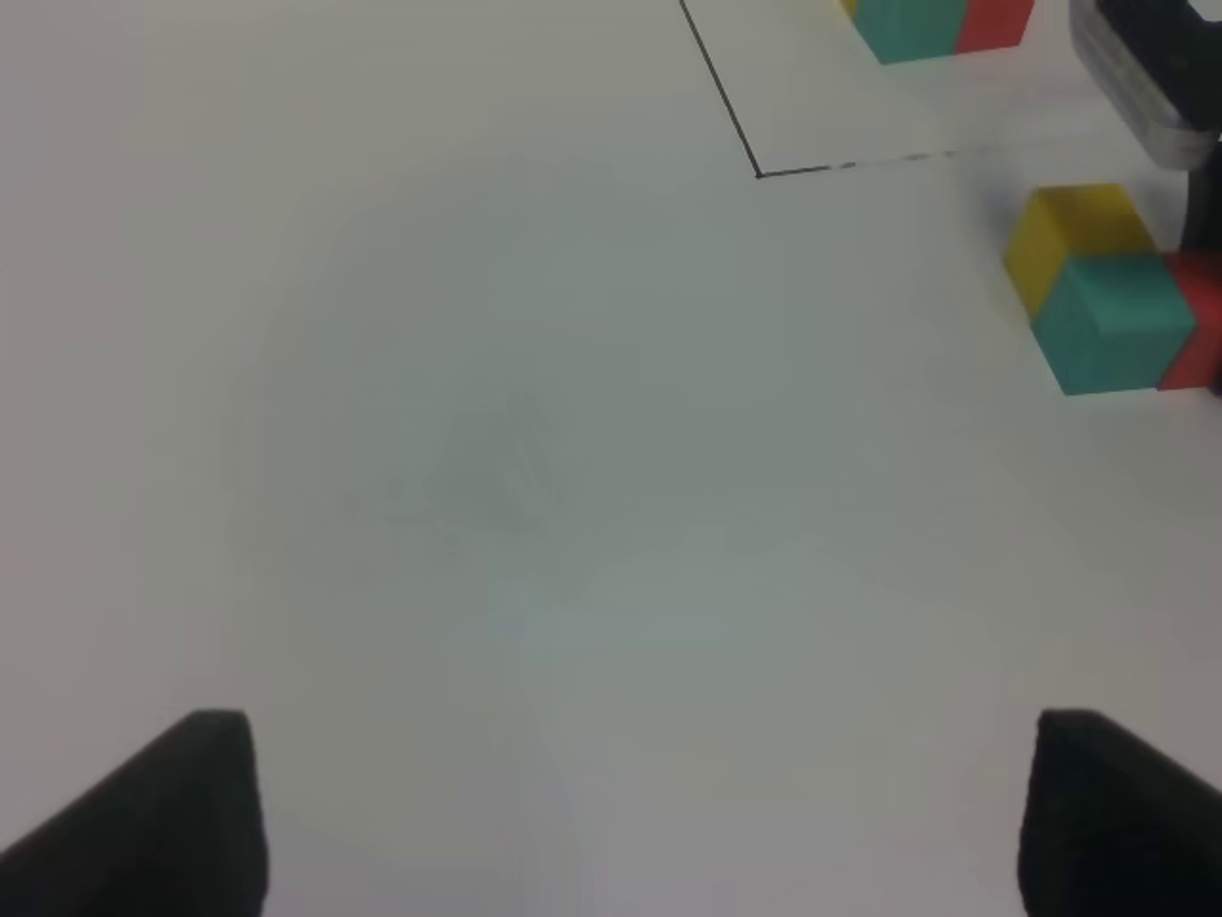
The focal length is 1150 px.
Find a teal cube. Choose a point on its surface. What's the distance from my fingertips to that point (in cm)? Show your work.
Where the fingertips would meet: at (653, 748), depth ≈ 12.4 cm
Teal cube: at (1117, 325), depth ≈ 44.1 cm
Forward = object depth − fingertip depth = 44.1 − 12.4 = 31.7 cm
Right of the fingertips ≈ 18.4 cm
Down from the fingertips ≈ -8.3 cm
Distance = √(forward² + right² + down²) = √(31.7² + 18.4² + (-8.3)²) = 37.6 cm
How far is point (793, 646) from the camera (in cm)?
39.8
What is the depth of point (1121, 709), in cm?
39.0
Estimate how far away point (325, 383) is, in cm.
45.6
